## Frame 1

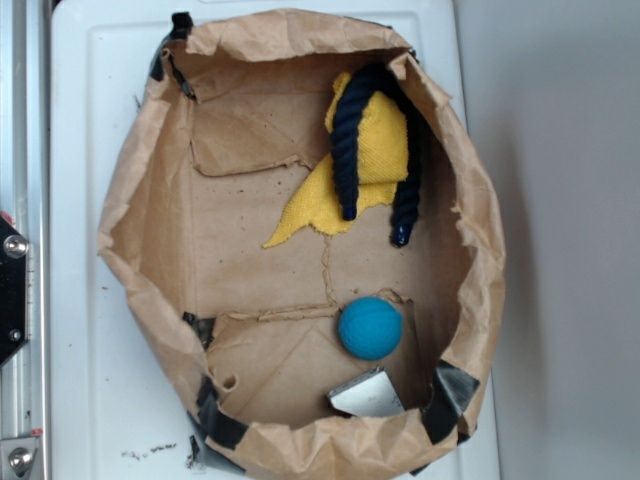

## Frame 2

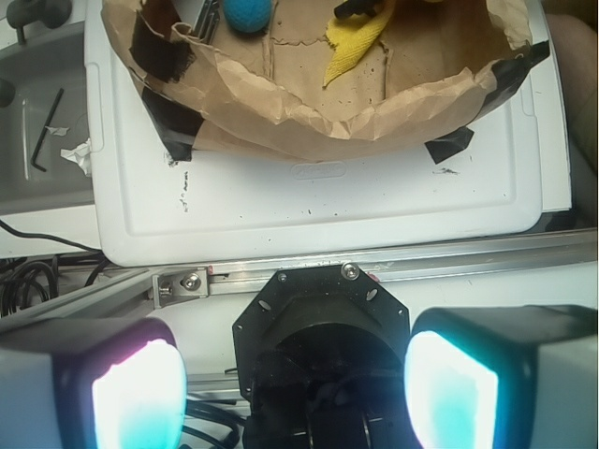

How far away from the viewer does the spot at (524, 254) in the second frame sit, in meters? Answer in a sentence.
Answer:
Its depth is about 0.272 metres.
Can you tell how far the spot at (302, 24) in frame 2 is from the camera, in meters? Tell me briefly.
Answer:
Looks like 0.263 metres.
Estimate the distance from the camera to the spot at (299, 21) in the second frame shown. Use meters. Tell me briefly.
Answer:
Roughly 0.263 metres.
